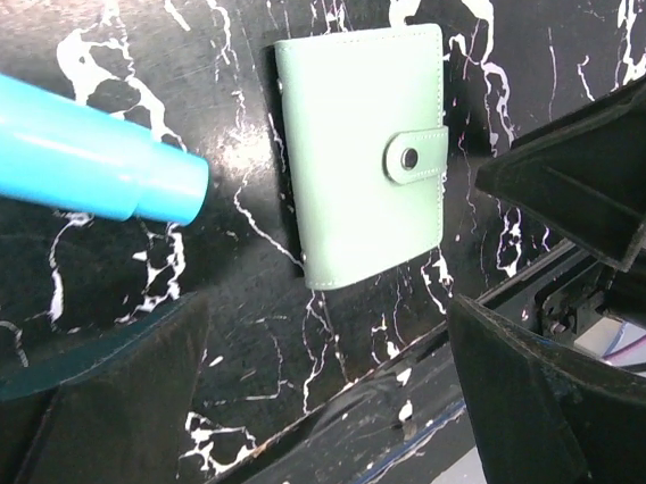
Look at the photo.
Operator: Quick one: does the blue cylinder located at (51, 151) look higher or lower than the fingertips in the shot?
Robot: In the shot, the blue cylinder located at (51, 151) appears higher than the fingertips.
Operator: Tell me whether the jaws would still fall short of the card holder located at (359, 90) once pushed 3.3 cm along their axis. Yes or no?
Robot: Yes
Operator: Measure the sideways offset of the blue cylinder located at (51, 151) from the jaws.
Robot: 7.5 cm left to line up with the blue cylinder.
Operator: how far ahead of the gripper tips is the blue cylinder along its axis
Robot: 1.6 cm ahead.
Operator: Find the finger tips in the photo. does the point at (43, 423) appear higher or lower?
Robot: The point at (43, 423) is lower in the photo.
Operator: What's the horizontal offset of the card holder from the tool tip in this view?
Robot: It comes to 1.2 cm right.
